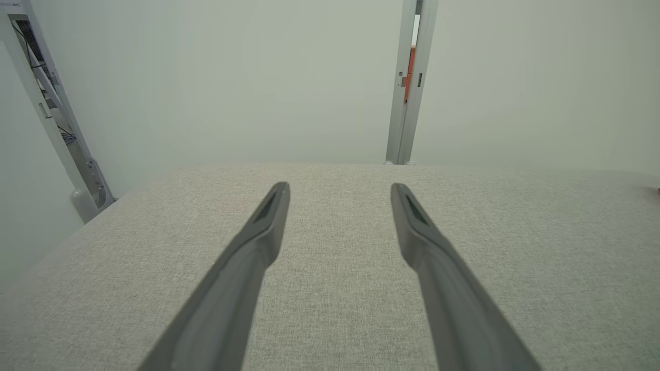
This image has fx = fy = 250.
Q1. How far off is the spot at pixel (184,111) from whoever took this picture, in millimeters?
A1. 733 mm.

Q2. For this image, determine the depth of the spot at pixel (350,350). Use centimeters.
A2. 19.1 cm.

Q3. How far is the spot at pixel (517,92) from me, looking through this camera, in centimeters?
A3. 67.8 cm.

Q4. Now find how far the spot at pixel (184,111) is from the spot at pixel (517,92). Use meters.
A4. 0.950 m.

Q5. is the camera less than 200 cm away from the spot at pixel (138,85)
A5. Yep.

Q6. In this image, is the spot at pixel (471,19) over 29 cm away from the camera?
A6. Yep.

